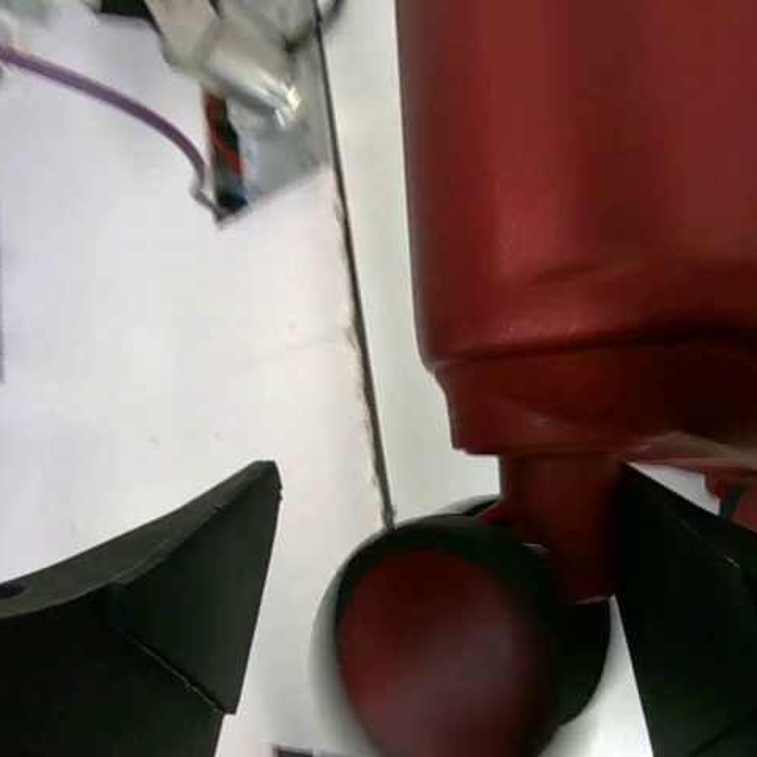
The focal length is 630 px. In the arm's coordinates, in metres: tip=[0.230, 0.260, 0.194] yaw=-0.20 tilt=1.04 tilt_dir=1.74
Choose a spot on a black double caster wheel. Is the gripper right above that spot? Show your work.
Black double caster wheel: at (462, 658)
Spot straight below the gripper: (646, 452)
Gap right in the image ≈ 0.027 m (measured parallel to the ground, though from here the point appears left of the landing spot)
Gap up in the image ≈ -0.026 m
Image right, in the arm's axes = (cos(yaw), sin(yaw)) = (cos(-0.20), sin(-0.20)) = (0.980, -0.199)
Image up, in the arm's axes = (-sin(yaw), cos(yaw)) = (0.199, 0.980)
Move = gap right × image right + gap up × image up = 0.027 × (0.980, -0.199) + (-0.026) × (0.199, 0.980) = (0.021, -0.031) m
New position = tip + move = (0.230, 0.260) + (0.021, -0.031) = (0.251, 0.229) m
Distance to move = √(0.021² + (-0.031)²) = 0.037 m
Lined up (within 0.02 m)? 0.037 ≥ 0.02, so no
